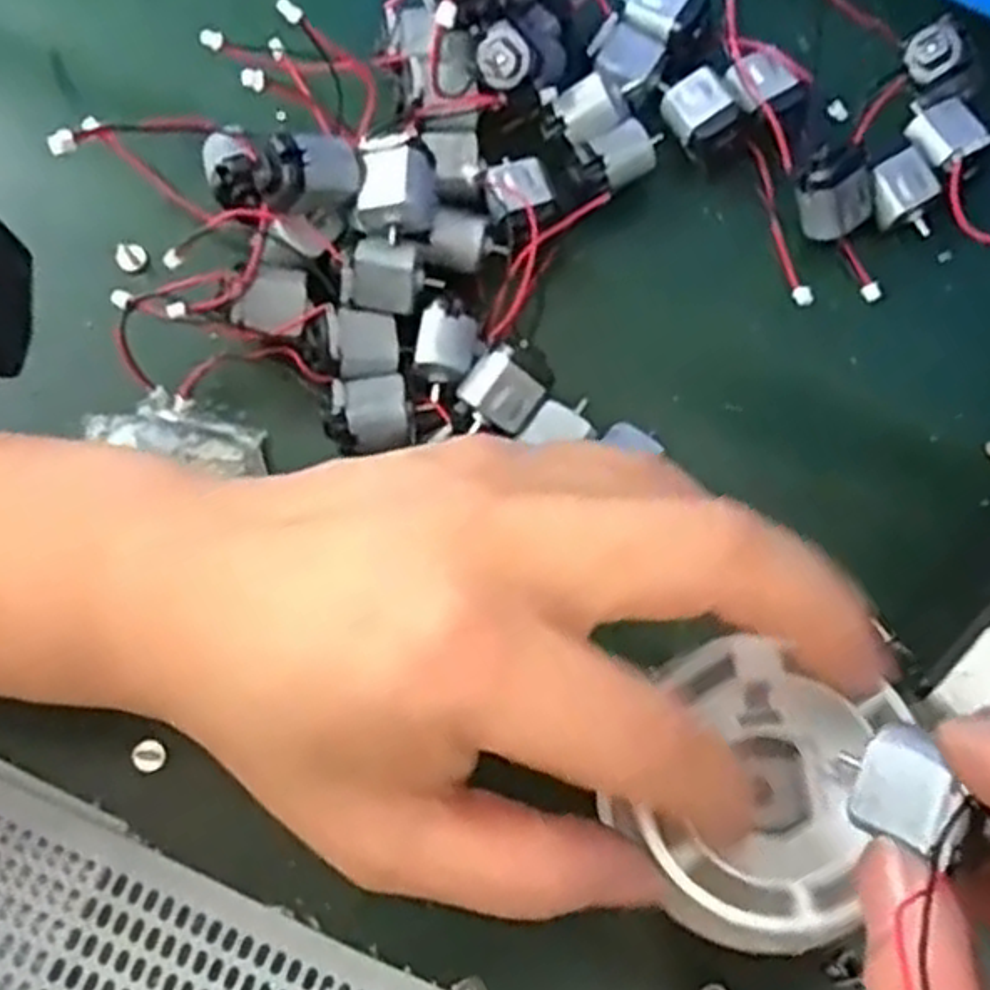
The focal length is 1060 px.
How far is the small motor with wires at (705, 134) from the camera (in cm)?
30.2
